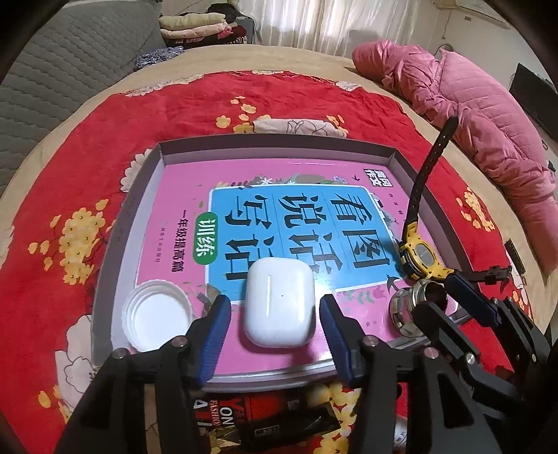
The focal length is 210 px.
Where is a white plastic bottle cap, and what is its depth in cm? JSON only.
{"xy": [157, 320], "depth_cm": 12.0}
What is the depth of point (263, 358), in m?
0.122
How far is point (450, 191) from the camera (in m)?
0.264
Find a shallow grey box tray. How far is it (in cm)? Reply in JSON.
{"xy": [105, 276], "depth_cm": 11.1}
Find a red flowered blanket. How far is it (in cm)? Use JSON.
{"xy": [195, 101], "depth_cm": 30.5}
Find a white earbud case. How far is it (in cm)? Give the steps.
Pixel: (279, 304)
Opposite edges: (279, 257), (279, 348)
Size in the image = 348 - 257 = 91 px
Real size ≈ 5.7 cm
Distance from the camera = focal length × real size / size in the image = 210 × 5.7 / 91 = 13.2 cm
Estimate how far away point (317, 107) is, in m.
0.336
